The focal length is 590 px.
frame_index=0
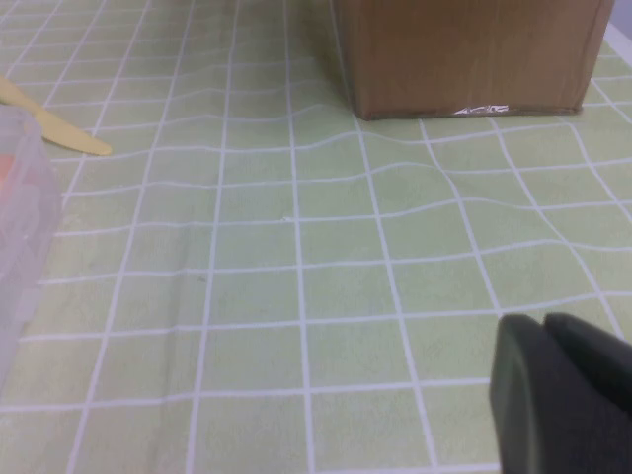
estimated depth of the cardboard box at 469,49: 15.6 inches
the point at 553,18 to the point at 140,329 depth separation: 3.4 inches
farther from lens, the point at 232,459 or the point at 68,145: The point at 68,145
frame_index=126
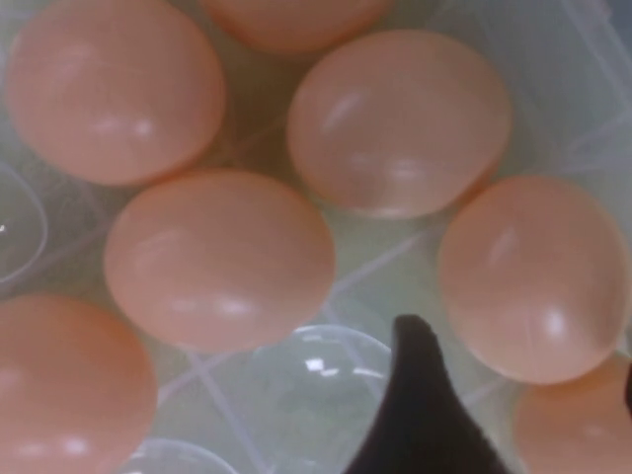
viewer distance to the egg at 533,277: 5.6 inches
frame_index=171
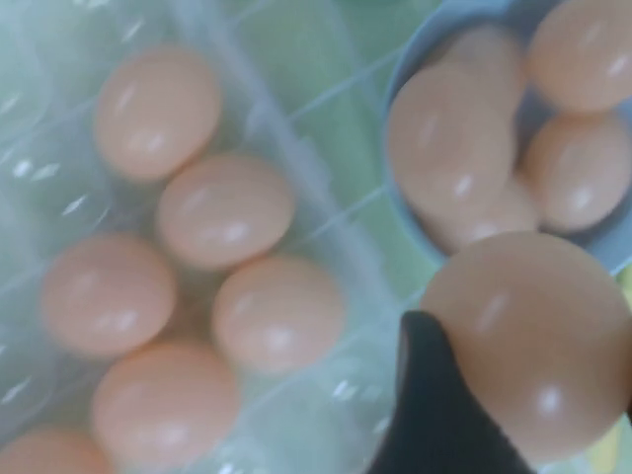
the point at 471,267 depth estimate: 4.6 inches
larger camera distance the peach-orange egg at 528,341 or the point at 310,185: The point at 310,185
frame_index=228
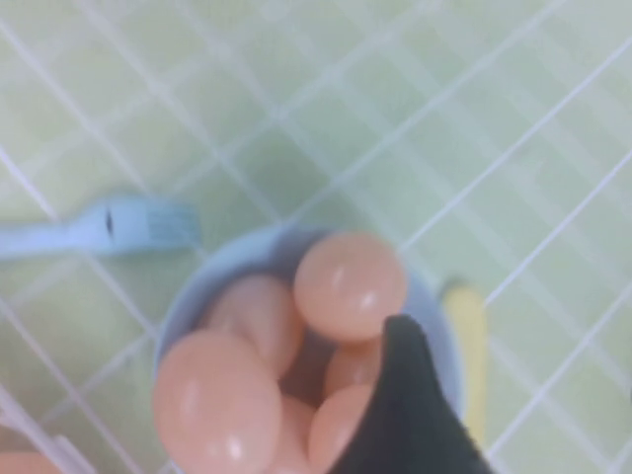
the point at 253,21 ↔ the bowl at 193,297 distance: 7.3 inches
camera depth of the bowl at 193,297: 9.5 inches
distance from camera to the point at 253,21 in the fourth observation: 13.7 inches
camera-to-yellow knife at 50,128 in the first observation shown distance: 17.3 inches
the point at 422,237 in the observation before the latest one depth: 9.1 inches
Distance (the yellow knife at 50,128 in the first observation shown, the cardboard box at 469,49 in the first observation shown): 11.9 inches
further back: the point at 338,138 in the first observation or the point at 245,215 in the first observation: The point at 338,138 in the first observation
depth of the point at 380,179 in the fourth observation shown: 12.8 inches
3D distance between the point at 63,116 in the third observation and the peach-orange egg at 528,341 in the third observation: 9.0 inches
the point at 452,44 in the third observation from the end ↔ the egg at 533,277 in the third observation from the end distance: 2.3 inches
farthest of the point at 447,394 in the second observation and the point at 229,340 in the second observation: The point at 229,340 in the second observation
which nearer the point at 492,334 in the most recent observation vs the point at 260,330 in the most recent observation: The point at 260,330 in the most recent observation
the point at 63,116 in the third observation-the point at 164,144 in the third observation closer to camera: The point at 164,144 in the third observation
